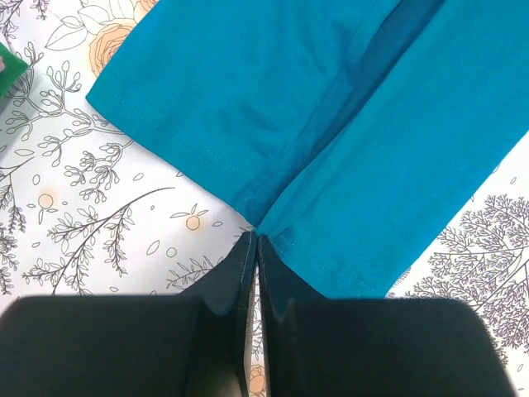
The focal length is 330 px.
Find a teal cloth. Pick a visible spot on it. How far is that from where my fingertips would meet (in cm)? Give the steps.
Where the fingertips would meet: pixel (255, 240), depth ≈ 14.9 cm
Teal cloth: pixel (345, 123), depth ≈ 17.4 cm
Forward = object depth − fingertip depth = 17.4 − 14.9 = 2.5 cm
Right of the fingertips ≈ 4.9 cm
Down from the fingertips ≈ -6.0 cm
Straight-line distance = √(forward² + right² + down²) = √(2.5² + 4.9² + (-6.0)²) = 8.1 cm
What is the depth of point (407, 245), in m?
0.187
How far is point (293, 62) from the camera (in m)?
0.172
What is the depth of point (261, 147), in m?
0.178
